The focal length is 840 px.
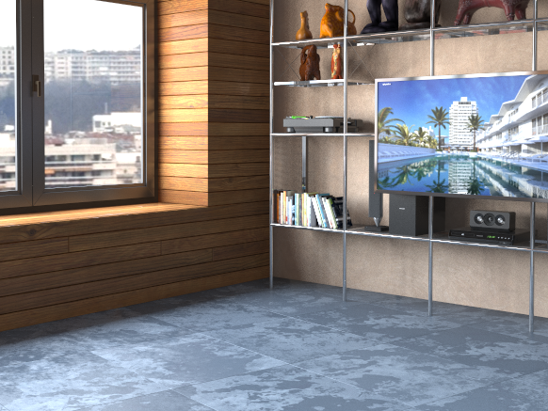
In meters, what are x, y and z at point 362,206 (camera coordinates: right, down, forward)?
(0.56, 0.00, 5.33)

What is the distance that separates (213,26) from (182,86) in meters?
0.44

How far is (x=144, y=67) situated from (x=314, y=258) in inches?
66.6

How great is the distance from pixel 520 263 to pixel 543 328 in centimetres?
45

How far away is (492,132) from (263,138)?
1.85 meters

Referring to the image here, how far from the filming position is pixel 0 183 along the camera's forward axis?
4.64 metres

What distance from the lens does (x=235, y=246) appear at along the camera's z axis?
551 cm

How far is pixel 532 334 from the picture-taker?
4.25 metres

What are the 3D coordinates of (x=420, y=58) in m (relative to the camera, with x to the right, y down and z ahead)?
(0.87, -0.88, 5.00)

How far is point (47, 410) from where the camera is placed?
3.01m

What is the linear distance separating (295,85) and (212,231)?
1.10m

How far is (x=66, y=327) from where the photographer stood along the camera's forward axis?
4.27 meters

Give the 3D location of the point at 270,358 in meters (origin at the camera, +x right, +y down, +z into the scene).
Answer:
(-0.02, 0.68, 3.74)

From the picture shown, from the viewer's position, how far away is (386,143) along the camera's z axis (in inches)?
182

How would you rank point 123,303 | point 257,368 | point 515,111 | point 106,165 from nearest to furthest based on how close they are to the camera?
point 257,368
point 515,111
point 123,303
point 106,165

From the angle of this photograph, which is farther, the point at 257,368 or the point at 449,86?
the point at 449,86

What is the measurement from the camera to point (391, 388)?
3332mm

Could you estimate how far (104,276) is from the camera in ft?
15.3

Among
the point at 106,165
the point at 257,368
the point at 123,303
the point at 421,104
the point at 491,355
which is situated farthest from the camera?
the point at 106,165

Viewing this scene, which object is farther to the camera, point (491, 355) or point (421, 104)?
point (421, 104)

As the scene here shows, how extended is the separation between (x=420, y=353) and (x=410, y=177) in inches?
42.0

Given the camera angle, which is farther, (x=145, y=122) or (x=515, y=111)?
(x=145, y=122)

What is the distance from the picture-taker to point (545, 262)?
4.62 meters
